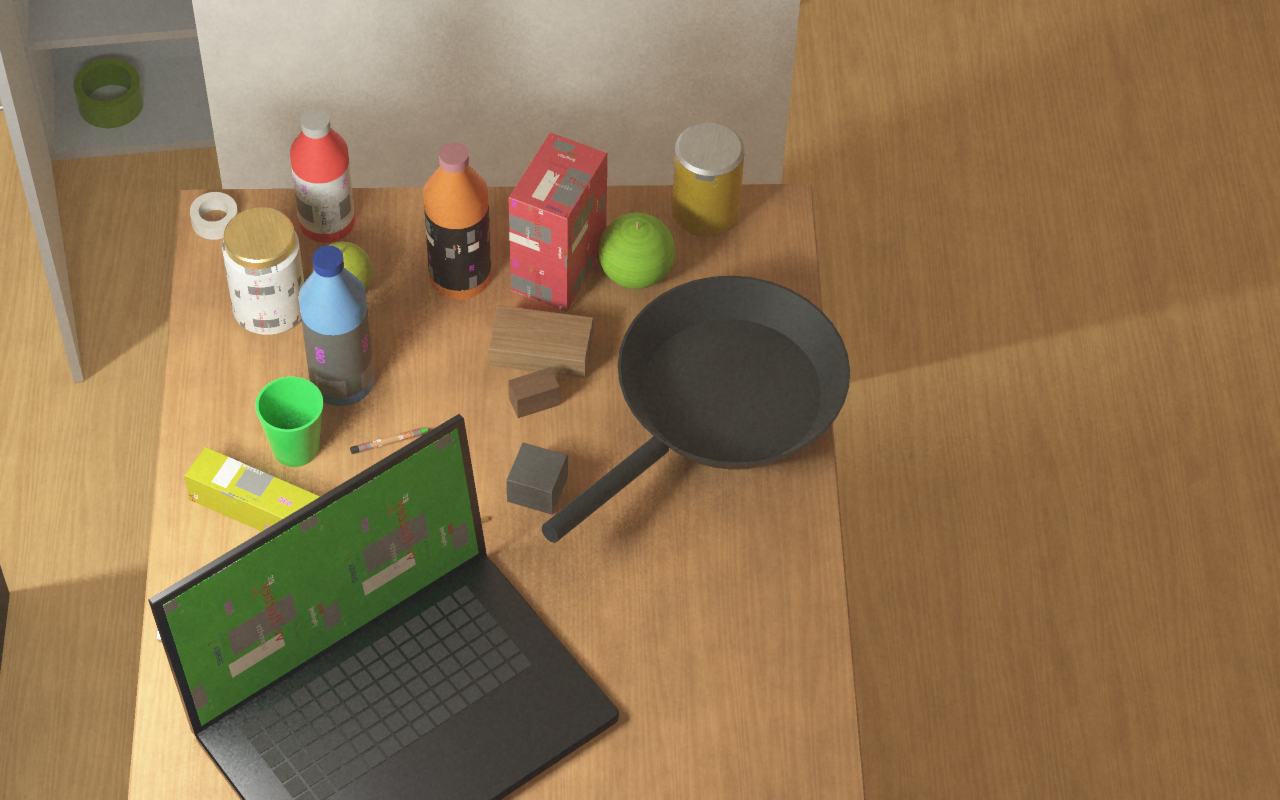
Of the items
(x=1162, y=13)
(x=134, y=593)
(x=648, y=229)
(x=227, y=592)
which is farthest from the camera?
(x=1162, y=13)

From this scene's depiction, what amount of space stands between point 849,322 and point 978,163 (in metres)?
0.37

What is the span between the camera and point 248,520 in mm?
2693

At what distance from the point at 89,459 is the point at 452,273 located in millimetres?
1132

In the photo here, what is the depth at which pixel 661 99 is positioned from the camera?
3321mm

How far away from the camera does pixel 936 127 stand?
4175mm

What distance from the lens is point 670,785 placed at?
254.8 centimetres

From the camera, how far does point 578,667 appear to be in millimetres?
2605

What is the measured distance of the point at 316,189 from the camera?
283.8 cm

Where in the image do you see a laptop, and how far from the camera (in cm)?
(375, 648), 261.2 cm

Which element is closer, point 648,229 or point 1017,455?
point 648,229

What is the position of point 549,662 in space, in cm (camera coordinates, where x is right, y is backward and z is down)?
(-8.8, -260.8, 25.4)

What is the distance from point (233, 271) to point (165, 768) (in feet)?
1.73

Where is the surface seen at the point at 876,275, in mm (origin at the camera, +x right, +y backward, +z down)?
(352, -4006, -185)

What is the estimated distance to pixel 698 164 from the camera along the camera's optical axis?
2844mm

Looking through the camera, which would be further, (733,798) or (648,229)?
(648,229)

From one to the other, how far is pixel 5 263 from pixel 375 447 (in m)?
1.42

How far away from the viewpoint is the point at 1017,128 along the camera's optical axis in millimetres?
4177
